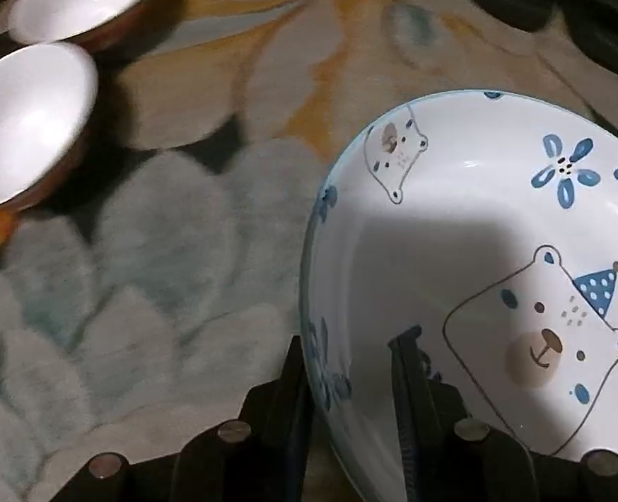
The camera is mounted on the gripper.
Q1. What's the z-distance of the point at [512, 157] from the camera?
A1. 16.1 cm

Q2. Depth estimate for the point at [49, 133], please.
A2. 21.9 cm

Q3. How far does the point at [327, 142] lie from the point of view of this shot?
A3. 24.8 cm

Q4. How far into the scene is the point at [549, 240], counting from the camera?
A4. 15.9 cm

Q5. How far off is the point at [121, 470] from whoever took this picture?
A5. 7.0 cm

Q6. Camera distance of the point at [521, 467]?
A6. 6.3 cm

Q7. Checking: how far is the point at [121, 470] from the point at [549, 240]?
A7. 16.8 cm

